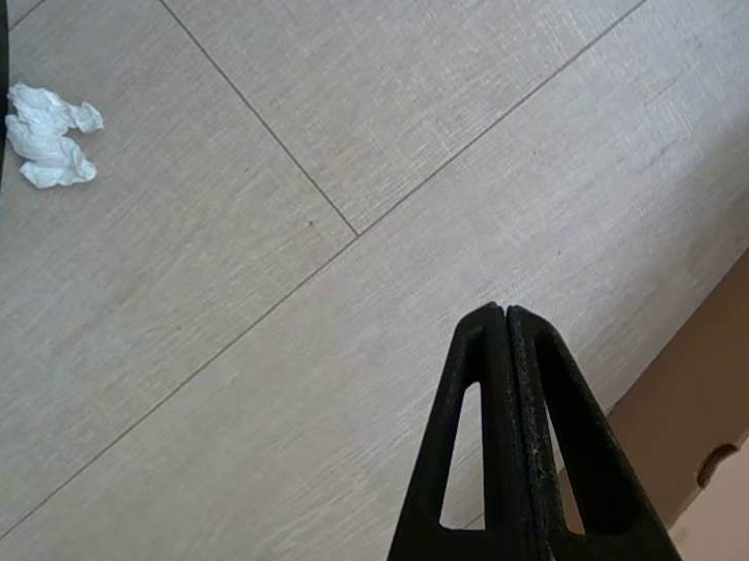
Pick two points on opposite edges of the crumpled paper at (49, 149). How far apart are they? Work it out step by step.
Real span ≈ 5.6 cm
Opposite edges: (45, 188), (57, 94)
Span in the image = √((57 − 45)² + (188 − 94)²) = 95 px
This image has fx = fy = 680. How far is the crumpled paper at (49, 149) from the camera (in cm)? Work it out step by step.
Distance from the camera = focal length × real span / span in the image = 680 × 5.6 / 95 = 40.1 cm
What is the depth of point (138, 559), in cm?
48.2
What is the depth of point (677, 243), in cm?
48.5
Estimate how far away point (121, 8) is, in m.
0.395
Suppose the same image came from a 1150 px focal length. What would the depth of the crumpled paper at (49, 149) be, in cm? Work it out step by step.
Distance from the camera = focal length × real span / span in the image = 1150 × 5.6 / 95 = 67.8 cm
